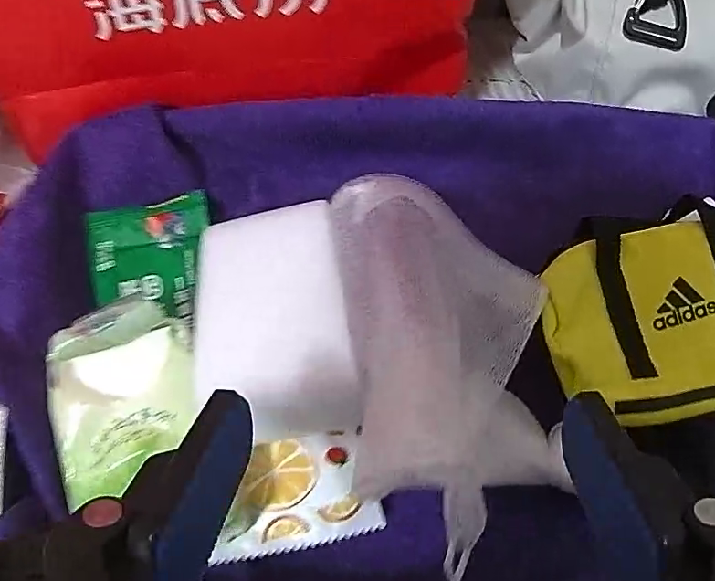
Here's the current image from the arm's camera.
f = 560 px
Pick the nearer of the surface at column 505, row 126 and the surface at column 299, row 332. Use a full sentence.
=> Between the surface at column 505, row 126 and the surface at column 299, row 332, the lens is nearest to the surface at column 299, row 332.
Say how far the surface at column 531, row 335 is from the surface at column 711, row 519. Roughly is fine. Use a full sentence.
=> Taking depth into account, the surface at column 531, row 335 and the surface at column 711, row 519 are 14 centimetres apart.
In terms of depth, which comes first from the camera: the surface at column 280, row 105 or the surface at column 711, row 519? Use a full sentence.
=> From the camera's viewpoint, the closer of the surface at column 280, row 105 and the surface at column 711, row 519 is the surface at column 711, row 519.
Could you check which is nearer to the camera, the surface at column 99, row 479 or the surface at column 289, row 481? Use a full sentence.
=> In the depth comparison of the surface at column 99, row 479 and the surface at column 289, row 481, the closer one is the surface at column 99, row 479.
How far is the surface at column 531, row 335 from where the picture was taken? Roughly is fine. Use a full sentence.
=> The surface at column 531, row 335 is at a depth of 20 centimetres.
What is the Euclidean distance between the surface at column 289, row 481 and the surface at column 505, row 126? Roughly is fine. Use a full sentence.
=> The straight-line distance between the surface at column 289, row 481 and the surface at column 505, row 126 is 18 centimetres.
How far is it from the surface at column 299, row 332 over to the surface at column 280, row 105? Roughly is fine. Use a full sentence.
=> distance from the surface at column 299, row 332 to the surface at column 280, row 105 is roughly 11 centimetres
